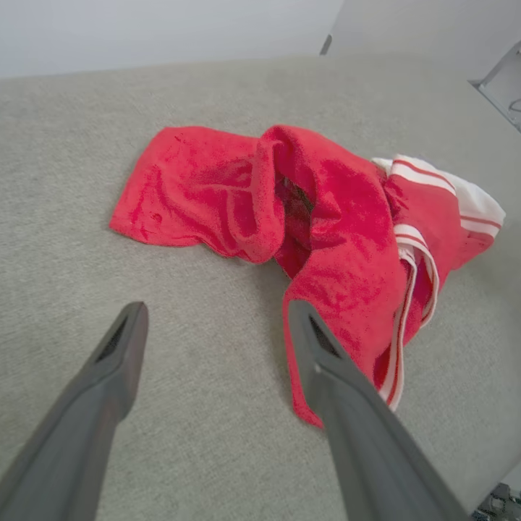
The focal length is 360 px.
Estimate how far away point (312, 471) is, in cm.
21.9
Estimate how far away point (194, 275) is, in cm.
25.3
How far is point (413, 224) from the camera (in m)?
0.249
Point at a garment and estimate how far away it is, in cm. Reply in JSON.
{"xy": [366, 226], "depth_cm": 22.6}
